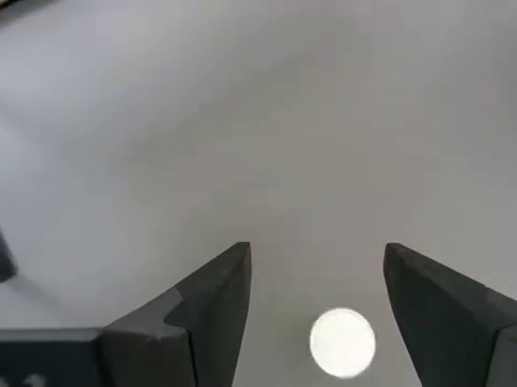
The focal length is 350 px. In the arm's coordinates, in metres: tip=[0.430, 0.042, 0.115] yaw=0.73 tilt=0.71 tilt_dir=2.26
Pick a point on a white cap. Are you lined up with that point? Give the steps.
White cap: pixel (341, 343)
Going straight down, the gripper lands at: (299, 290)
Error right in the image ≈ 0.013 m
Error up in the image ≈ -0.028 m
Image right, in the arm's axes = (cos(yaw), sin(yaw)) = (cos(0.73), sin(0.73)) = (0.745, 0.667)
Image up, in the arm's axes = (-sin(yaw), cos(yaw)) = (-0.667, 0.745)
Move = error right × image right + error up × image up = 0.013 × (0.745, 0.667) + (-0.028) × (-0.667, 0.745) = (0.028, -0.012) m
Goal = tip + move = (0.430, 0.042) + (0.028, -0.012) = (0.458, 0.030) m
Length of the move = √(0.028² + (-0.012)²) = 0.030 m
Lined up (within 0.02 m)? 0.030 ≥ 0.02, so no
